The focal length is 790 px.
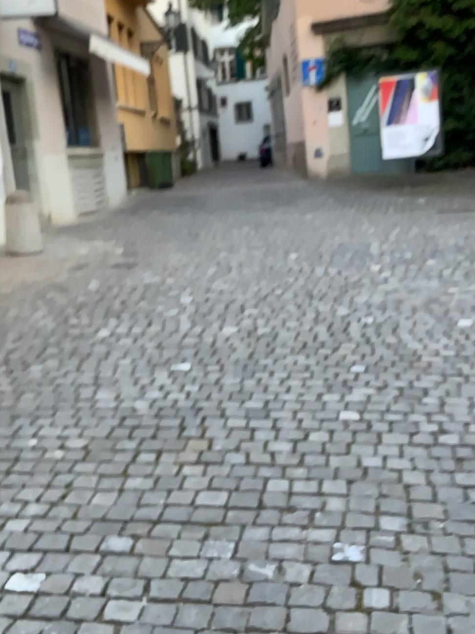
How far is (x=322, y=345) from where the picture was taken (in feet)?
14.3

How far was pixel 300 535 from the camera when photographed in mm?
2479

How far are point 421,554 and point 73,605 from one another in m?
1.01

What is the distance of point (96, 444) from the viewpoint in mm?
3216

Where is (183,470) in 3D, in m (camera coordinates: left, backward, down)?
(0.20, -2.96, 0.57)

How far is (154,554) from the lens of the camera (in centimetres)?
242

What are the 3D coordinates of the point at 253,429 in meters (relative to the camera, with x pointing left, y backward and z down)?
(-0.06, -3.29, 0.47)

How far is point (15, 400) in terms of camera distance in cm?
375

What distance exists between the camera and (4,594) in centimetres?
225

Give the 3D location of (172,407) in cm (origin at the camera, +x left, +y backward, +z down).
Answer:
(29, -356, 41)

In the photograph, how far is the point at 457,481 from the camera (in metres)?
2.80

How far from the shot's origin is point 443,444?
3088 mm

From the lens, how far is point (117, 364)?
421 centimetres
